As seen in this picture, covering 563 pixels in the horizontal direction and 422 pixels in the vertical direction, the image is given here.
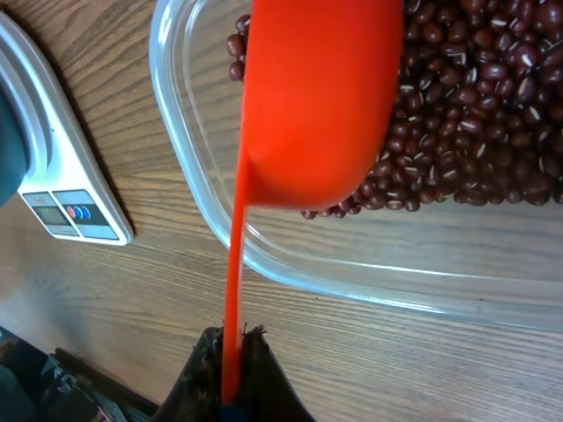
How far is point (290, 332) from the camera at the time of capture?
288 mm

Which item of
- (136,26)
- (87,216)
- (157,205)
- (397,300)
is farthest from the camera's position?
(87,216)

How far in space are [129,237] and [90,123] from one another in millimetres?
102

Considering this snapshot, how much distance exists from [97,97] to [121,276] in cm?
20.3

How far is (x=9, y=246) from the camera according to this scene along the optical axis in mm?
566

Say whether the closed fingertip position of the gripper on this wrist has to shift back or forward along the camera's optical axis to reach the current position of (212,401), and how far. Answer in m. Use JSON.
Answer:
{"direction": "back", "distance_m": 0.035}

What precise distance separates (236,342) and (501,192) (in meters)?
0.11

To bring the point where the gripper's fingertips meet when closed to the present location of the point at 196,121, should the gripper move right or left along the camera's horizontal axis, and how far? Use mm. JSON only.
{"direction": "left", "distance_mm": 22}

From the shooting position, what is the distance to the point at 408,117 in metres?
0.15

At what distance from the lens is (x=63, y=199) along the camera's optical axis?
0.33m

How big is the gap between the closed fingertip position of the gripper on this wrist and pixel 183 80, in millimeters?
92

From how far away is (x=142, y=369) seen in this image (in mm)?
504

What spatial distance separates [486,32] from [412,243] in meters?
0.10

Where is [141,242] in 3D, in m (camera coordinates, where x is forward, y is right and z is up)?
(0.337, -0.128, -0.028)

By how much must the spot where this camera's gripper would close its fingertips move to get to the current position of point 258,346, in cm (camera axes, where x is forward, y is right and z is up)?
(-1.3, 0.5, 0.6)

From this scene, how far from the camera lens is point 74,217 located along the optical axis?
1.133 feet

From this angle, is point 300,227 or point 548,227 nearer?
point 548,227

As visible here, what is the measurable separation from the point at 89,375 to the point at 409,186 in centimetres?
68.1

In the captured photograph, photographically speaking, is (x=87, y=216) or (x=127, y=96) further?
(x=87, y=216)

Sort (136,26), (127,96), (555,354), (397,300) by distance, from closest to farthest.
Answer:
1. (397,300)
2. (555,354)
3. (136,26)
4. (127,96)

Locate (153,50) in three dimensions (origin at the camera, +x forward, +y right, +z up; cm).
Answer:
(12.2, -4.3, 5.3)

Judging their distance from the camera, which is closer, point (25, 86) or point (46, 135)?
point (25, 86)

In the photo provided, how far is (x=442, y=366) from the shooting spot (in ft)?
0.75

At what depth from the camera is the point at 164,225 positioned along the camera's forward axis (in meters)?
0.30

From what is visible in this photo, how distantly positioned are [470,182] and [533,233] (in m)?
0.05

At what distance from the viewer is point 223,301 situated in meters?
0.31

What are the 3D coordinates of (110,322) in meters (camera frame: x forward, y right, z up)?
(0.481, -0.225, -0.148)
